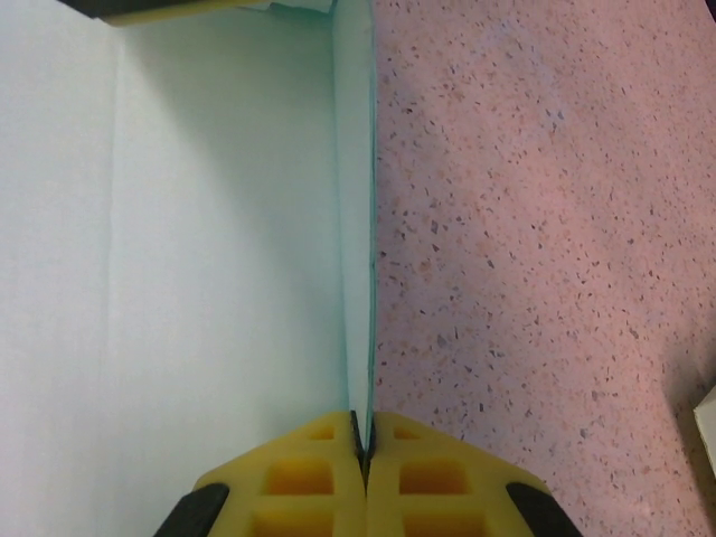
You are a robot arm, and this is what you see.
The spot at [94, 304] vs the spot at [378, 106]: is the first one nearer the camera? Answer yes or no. yes
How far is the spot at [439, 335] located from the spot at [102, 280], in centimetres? 10.0cm
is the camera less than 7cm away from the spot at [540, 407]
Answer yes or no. no
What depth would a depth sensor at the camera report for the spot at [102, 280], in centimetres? 10.1cm
